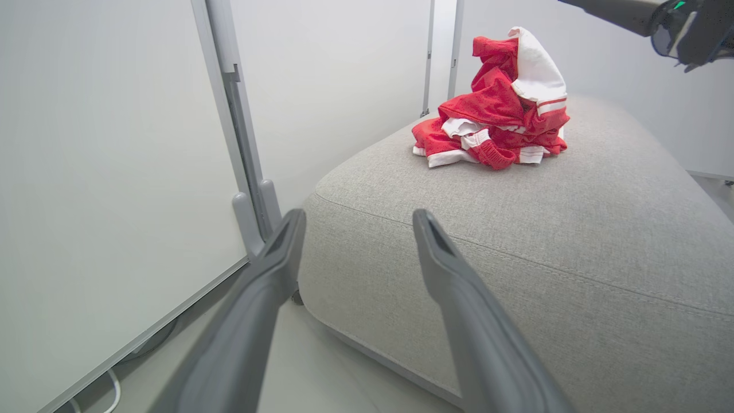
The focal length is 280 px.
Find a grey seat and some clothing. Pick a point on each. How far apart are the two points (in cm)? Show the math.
Grey seat: at (574, 240), depth ≈ 26.7 cm
Clothing: at (493, 123), depth ≈ 37.2 cm
Difference in the image plane ≈ 14.5 cm
Depth difference = 37.2 - 26.7 = 10.5 cm
Straight-line distance = sqrt(difference in the image plane^2 + depth difference^2) = sqrt(14.5^2 + 10.5^2) = 17.9 cm
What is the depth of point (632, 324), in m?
0.224
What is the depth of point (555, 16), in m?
0.985
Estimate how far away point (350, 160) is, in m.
0.495
